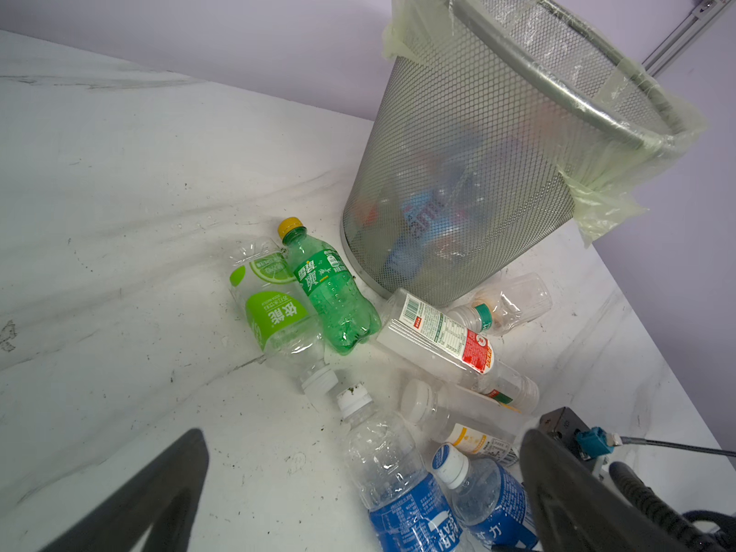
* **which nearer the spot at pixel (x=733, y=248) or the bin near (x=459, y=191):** bin near (x=459, y=191)
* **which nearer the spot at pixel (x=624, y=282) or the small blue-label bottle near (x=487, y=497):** small blue-label bottle near (x=487, y=497)
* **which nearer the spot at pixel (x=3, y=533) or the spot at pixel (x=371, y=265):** spot at pixel (x=3, y=533)
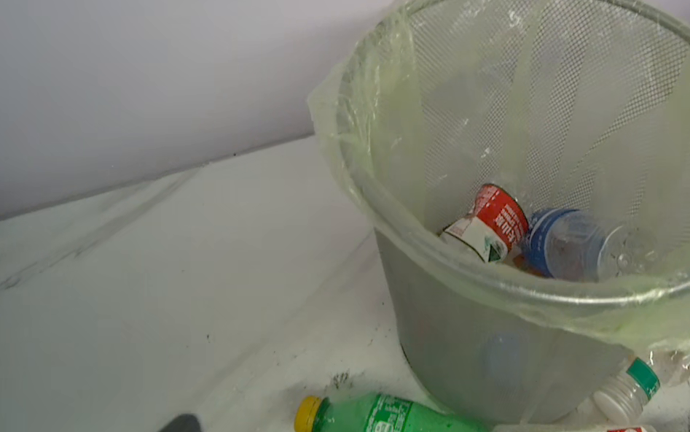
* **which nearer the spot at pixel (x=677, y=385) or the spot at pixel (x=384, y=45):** spot at pixel (x=384, y=45)
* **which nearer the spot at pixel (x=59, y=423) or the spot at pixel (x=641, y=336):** spot at pixel (x=641, y=336)
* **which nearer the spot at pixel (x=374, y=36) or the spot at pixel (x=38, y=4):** spot at pixel (x=374, y=36)
